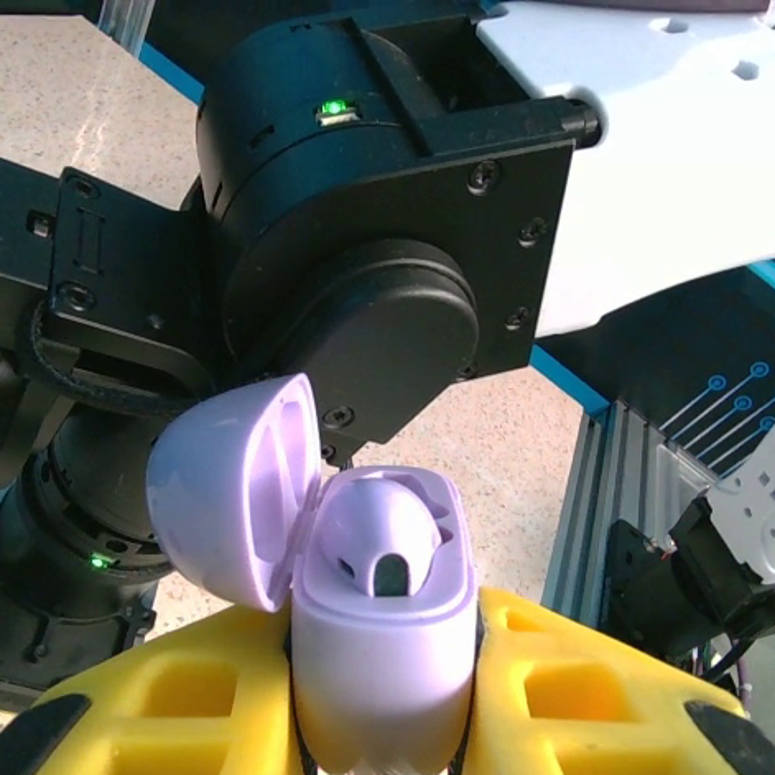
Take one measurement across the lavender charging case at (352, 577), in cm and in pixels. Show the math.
Actual size ≈ 4.5 cm
Edge pixels: (219, 395), (463, 730)
Apparent size = √((463 − 219)² + (730 − 395)²) = 414 px
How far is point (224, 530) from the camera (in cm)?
6.2
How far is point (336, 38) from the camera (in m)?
0.130
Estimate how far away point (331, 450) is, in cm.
14.0
